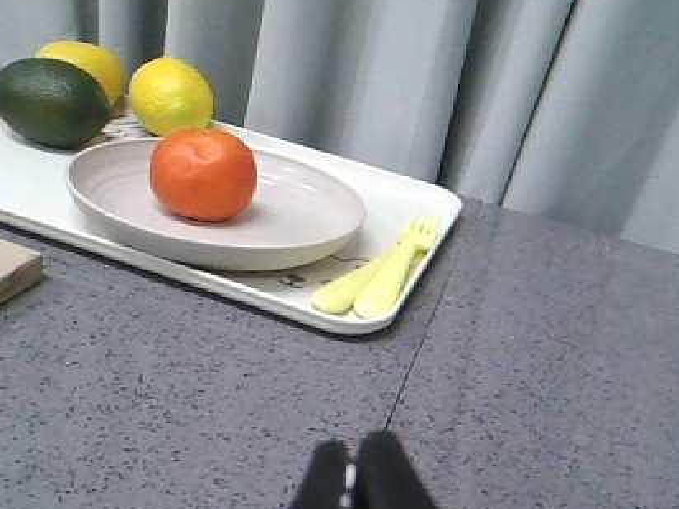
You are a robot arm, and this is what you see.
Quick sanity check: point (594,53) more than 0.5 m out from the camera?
yes
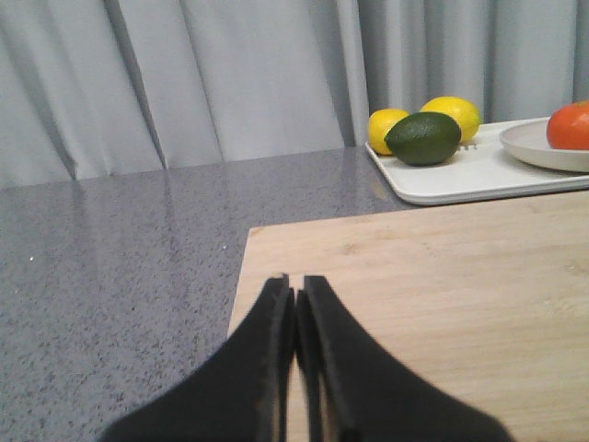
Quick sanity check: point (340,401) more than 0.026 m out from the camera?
yes
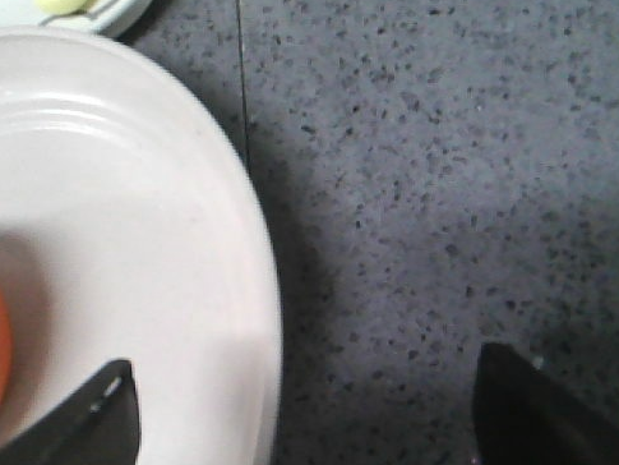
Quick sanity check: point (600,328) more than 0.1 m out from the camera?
yes
